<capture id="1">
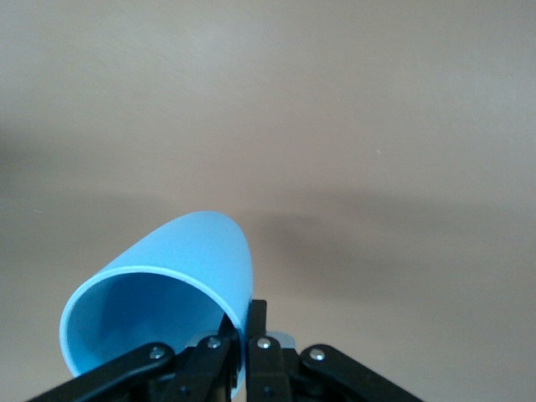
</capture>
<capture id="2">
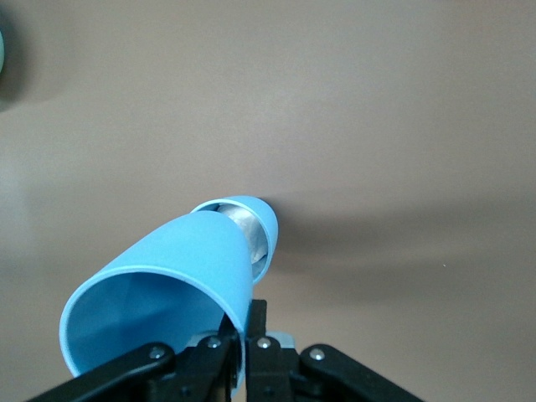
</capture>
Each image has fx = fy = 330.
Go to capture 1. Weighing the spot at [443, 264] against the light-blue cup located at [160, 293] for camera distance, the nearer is the light-blue cup located at [160, 293].
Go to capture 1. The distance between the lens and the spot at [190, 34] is 12.5 in.
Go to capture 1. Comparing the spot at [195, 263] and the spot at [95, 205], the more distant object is the spot at [95, 205].
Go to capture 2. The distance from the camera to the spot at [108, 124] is 15.0 in.
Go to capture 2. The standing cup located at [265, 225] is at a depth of 10.9 in.
